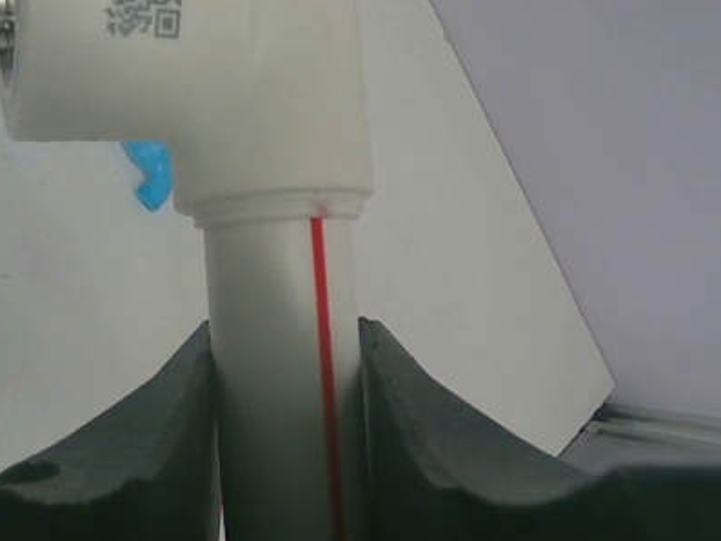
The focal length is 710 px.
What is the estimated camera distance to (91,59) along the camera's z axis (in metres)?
0.088

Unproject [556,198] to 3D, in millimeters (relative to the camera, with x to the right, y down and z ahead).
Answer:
(185, -68, 689)

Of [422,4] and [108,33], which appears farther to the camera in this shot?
[422,4]

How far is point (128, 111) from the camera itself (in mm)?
96

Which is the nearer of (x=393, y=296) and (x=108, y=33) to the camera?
(x=108, y=33)

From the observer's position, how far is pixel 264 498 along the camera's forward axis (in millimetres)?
107

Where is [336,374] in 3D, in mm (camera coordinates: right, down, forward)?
(-4, 16, 110)

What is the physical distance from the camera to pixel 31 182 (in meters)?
0.447

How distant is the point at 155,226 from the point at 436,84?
30.9 centimetres

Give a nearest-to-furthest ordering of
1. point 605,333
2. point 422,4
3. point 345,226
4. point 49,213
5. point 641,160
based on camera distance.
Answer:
point 345,226 < point 49,213 < point 641,160 < point 422,4 < point 605,333

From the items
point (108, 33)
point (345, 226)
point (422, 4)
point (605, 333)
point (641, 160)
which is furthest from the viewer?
point (605, 333)

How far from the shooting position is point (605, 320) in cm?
73.2

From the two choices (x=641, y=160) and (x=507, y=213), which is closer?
(x=641, y=160)

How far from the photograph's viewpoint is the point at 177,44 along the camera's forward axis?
0.304 feet

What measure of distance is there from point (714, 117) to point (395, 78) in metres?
0.255

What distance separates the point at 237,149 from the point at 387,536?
0.057 meters

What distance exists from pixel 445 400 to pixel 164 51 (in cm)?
6.2

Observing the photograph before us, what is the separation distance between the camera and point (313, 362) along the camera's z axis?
0.354 ft

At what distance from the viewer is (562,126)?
25.21 inches

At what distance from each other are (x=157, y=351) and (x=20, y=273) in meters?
0.106

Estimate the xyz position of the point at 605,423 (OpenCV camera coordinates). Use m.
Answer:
(0.258, 0.162, 0.777)

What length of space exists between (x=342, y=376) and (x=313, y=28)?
0.053m

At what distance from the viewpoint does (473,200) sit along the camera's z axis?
0.679m
